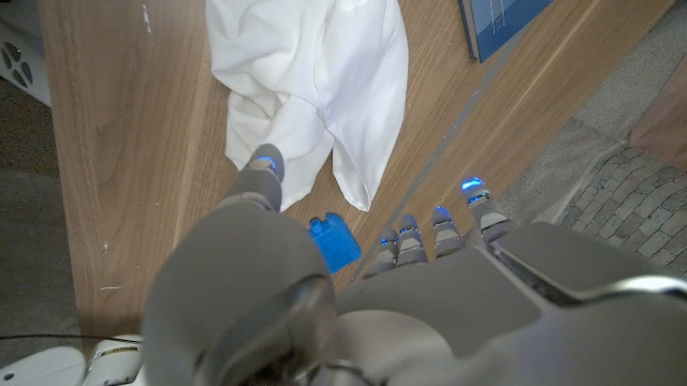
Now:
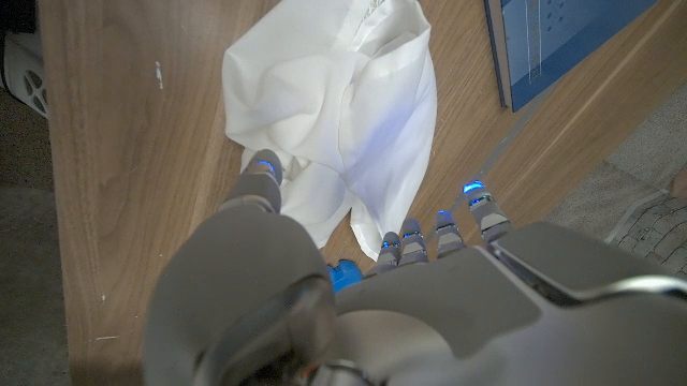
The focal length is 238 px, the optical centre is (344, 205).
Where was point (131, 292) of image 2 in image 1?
[131, 241]
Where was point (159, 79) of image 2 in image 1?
[147, 23]
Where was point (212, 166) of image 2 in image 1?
[200, 113]
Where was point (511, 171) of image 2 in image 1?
[484, 125]
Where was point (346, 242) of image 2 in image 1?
[331, 195]
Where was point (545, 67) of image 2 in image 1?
[508, 16]
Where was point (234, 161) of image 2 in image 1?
[221, 108]
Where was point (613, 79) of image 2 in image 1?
[575, 33]
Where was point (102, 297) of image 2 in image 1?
[104, 246]
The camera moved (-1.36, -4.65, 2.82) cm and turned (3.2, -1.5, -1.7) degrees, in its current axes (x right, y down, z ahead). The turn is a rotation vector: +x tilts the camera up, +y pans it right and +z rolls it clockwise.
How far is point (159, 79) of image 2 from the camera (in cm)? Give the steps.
Same point in image 1: (147, 23)
Lens distortion: small, but non-square pixels can throw off triangulation
Depth ≈ 19.2 cm
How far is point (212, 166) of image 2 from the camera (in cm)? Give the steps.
Same point in image 1: (200, 113)
Lens distortion: small, but non-square pixels can throw off triangulation
Depth ≈ 24.3 cm
